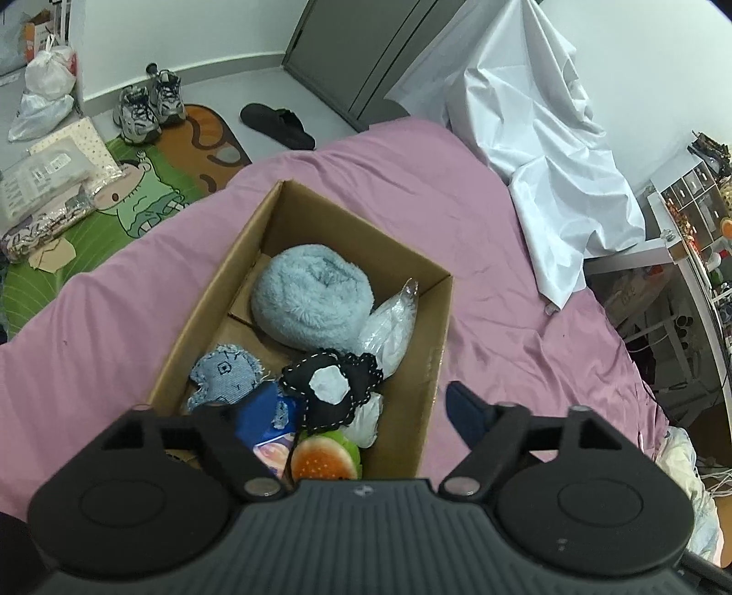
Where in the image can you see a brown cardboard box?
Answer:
[426, 366]
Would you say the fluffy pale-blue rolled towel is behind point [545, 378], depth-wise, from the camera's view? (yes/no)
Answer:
no
